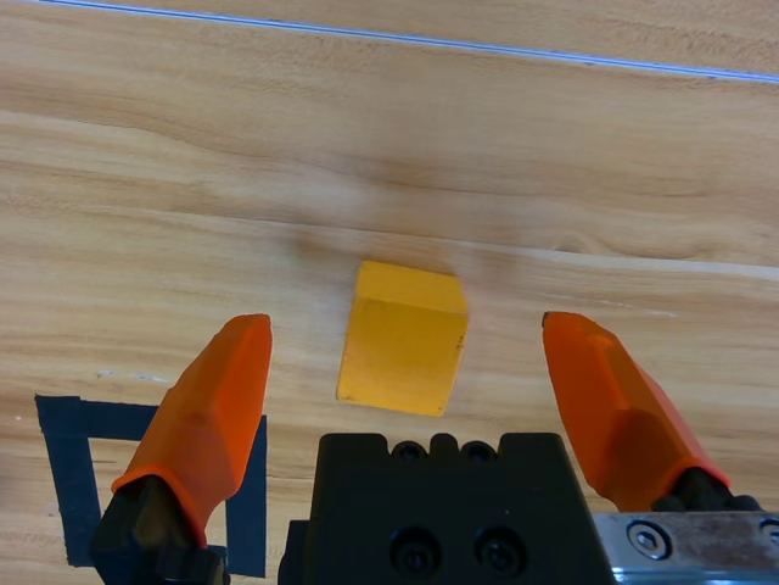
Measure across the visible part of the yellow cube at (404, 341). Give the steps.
True size ≈ 5.3 cm
Endpoints: (392, 410), (418, 270)
Size in pixels = √((418 − 392)² + (410 − 270)²) = 142 px
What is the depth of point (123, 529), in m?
0.07
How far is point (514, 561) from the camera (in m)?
0.07
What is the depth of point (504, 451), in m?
0.08
